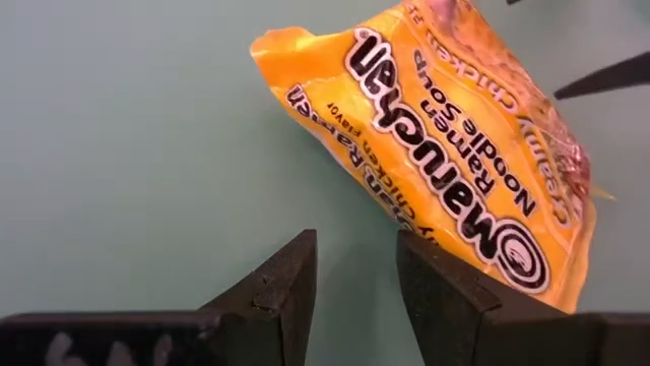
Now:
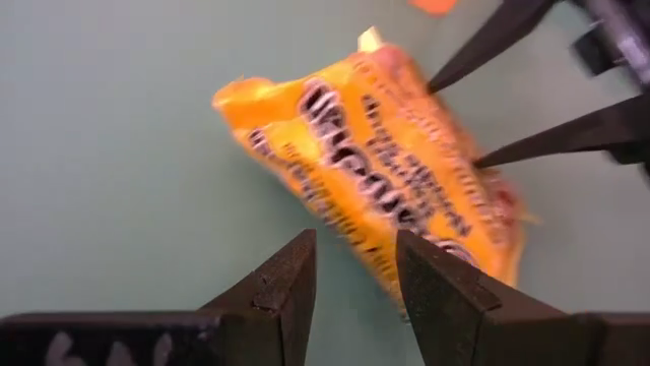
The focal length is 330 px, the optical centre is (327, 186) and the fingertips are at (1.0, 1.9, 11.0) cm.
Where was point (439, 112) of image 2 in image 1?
[503, 68]
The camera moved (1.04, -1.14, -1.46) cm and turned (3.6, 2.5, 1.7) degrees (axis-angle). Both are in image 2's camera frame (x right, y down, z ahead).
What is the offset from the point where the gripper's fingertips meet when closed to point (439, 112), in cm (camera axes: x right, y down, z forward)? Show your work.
Match in image 1: (503, 68)
Lens distortion: small
With the camera's turn undone = (503, 68) rotated by (-3.6, -2.5, -1.7) degrees = (479, 88)
Shift in x = 479 - 439 = 40 px
Pixels from centre = 479 - 327 = 152 px
Depth = (focal length × move right - pixels from centre × move ahead) / shift = (330 × 1.04 - 152 × (-1.46)) / 40 = (343.2 - (-221.92)) / 40 = 565.12 / 40 = 14.1 cm
Right of the camera = (x - centre x) × depth / focal length = (439 - 327) × 14.1 / 330 = 4.8 cm
Down from the camera = (y - centre y) × depth / focal length = (112 - 186) × 14.1 / 330 = -3.2 cm
From the fingertips = (right, down, depth) - fingertips = (4.8, -3.2, 14.1) - (1.0, 1.9, 11.0) = (3.8, -5.1, 3.1) cm
Would closing now pinch that exact spot? no
